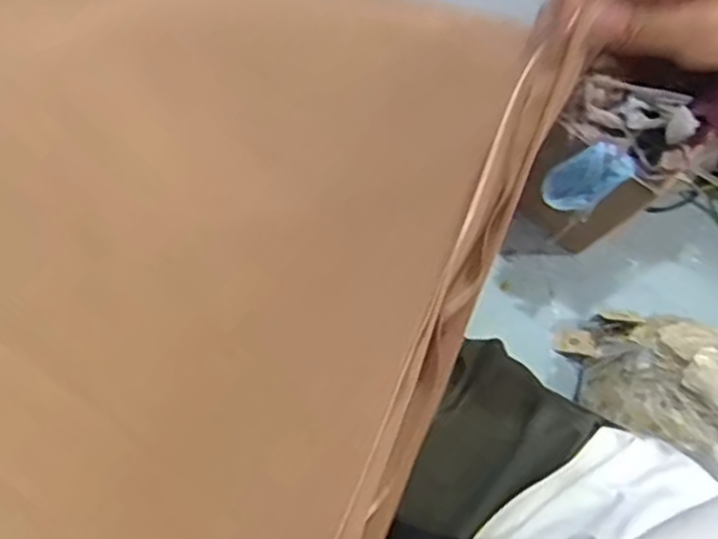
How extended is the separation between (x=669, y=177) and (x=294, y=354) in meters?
0.827

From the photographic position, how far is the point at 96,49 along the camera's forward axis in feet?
1.345

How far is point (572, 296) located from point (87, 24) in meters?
1.015

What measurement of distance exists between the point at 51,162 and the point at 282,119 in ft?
0.470

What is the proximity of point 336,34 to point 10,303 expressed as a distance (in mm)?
251

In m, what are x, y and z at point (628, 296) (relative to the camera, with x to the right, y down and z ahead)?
(0.467, 0.043, 1.270)

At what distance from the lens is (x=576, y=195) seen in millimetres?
1065

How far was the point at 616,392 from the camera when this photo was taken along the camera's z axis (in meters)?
1.096

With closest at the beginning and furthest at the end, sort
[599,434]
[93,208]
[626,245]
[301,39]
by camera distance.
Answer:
[93,208]
[301,39]
[599,434]
[626,245]

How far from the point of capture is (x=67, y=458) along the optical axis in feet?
1.120

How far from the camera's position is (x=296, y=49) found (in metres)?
0.417

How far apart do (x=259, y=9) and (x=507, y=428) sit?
35.1 cm

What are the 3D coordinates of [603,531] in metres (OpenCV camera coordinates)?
(0.156, 0.169, 0.484)

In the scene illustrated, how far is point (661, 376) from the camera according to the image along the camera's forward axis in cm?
109.1

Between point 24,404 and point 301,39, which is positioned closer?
point 24,404

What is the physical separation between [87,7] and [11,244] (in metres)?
0.175

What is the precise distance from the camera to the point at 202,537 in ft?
1.133

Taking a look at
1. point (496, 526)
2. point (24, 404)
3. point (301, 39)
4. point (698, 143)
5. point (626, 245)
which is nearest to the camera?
point (24, 404)

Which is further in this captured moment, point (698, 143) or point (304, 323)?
point (698, 143)

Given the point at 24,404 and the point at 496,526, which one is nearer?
the point at 24,404

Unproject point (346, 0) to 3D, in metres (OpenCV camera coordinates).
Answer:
(-0.008, -0.177, 0.432)

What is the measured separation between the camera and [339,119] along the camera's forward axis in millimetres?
405

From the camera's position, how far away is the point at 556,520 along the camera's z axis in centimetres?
48.6
